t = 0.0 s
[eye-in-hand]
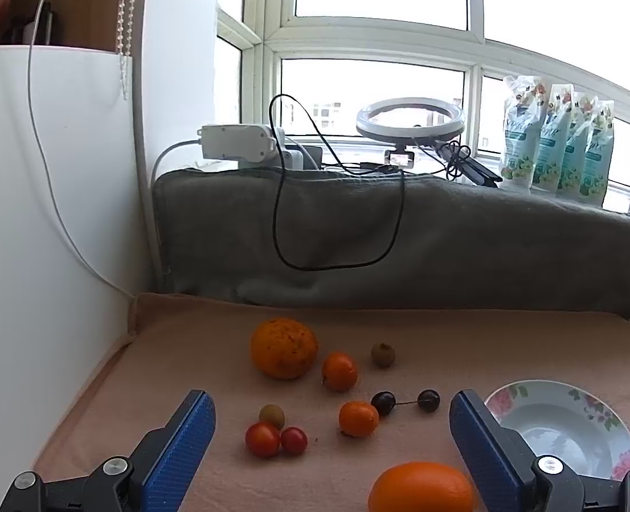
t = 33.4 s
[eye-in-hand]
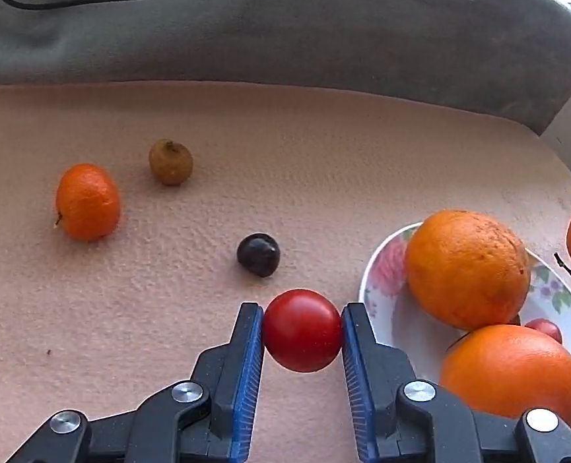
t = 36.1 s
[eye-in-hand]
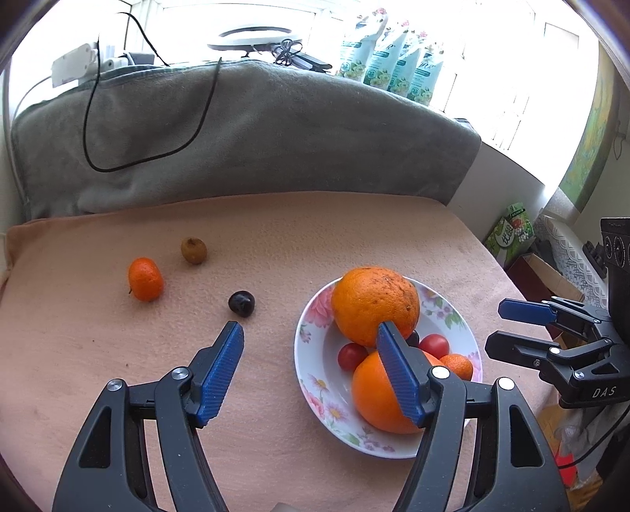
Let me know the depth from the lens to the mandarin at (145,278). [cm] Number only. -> 17.9
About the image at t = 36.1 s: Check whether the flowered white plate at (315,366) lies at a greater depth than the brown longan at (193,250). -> nope
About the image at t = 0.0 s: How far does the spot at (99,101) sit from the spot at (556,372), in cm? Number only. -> 66.4
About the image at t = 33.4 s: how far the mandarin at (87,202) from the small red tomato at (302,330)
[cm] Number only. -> 13.8
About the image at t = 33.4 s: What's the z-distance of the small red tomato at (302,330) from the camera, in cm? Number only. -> 11.1
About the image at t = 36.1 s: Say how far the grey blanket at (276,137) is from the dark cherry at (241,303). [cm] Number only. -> 19.4
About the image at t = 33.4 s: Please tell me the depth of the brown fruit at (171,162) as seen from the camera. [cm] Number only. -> 23.7
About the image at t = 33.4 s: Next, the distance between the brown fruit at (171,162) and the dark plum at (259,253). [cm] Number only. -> 7.9
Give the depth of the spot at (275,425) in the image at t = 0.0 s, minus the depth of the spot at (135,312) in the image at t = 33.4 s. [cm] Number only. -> 10.9
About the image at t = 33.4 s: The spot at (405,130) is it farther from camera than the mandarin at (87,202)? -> yep
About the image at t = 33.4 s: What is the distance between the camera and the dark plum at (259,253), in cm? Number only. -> 21.7
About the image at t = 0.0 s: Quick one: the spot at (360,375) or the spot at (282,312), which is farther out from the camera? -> spot at (282,312)
